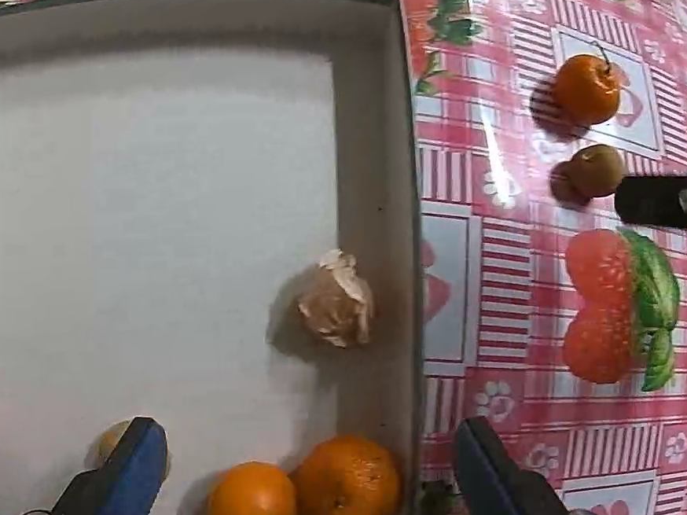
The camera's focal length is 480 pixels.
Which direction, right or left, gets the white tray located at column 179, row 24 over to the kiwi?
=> Right.
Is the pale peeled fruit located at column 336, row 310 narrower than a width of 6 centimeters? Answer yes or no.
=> Yes.
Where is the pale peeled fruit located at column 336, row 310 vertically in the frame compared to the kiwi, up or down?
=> Down.
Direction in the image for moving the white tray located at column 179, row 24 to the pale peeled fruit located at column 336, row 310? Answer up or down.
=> Down.
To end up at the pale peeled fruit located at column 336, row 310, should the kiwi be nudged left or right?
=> Left.
